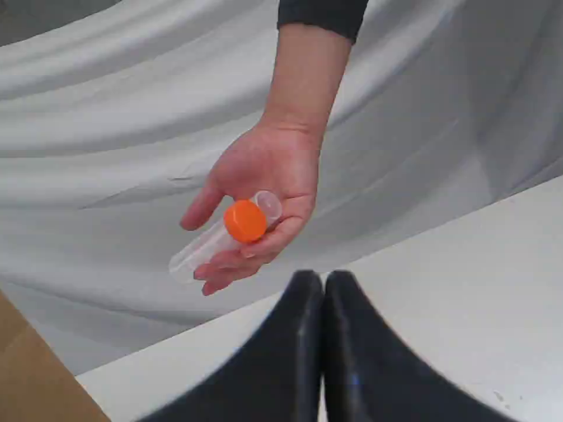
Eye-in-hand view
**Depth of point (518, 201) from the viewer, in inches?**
22 in

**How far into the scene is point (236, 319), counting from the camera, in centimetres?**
65 cm

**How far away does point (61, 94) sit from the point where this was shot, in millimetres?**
635 mm

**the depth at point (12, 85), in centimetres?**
63 cm

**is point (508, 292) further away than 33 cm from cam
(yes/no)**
yes

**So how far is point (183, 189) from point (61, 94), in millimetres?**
177 mm

